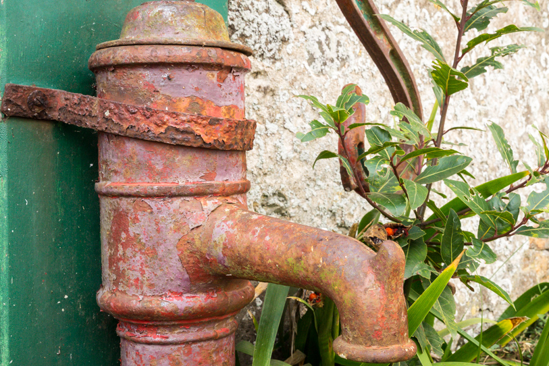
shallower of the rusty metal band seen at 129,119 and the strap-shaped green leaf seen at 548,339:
rusty metal band
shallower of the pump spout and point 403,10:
pump spout
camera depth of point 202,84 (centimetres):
76.5
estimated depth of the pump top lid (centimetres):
76.4
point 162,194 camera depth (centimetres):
75.4
